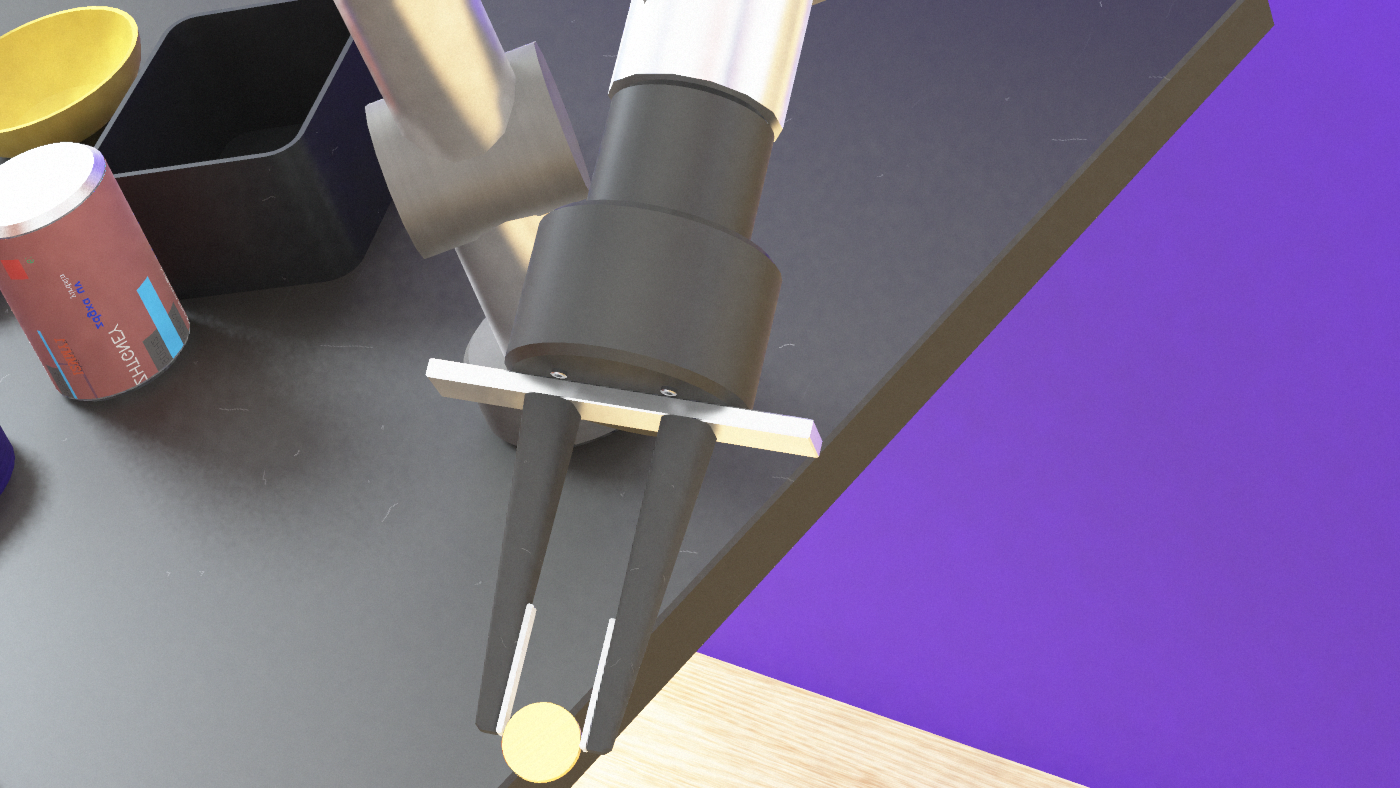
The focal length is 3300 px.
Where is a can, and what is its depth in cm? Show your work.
Position in the image: (84, 275)
Opposite edges: (16, 156), (138, 388)
Size in the image = √((138 − 16)² + (388 − 156)²) = 262 px
Real size ≈ 12.7 cm
Distance = focal length × real size ÷ size in the image = 3300 × 12.7 ÷ 262 = 160.0 cm
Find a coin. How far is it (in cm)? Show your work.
Position in the image: (541, 742)
Opposite edges: (502, 742), (579, 742)
Size in the image = 579 − 502 = 77 px
Real size ≈ 2.3 cm
Distance = focal length × real size ÷ size in the image = 3300 × 2.3 ÷ 77 = 98.6 cm
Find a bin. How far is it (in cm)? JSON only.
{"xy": [244, 110], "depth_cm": 177.6}
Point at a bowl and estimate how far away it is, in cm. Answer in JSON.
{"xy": [64, 76], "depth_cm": 189.3}
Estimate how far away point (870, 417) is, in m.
1.44
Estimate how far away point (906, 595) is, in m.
2.47
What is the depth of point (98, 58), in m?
1.89
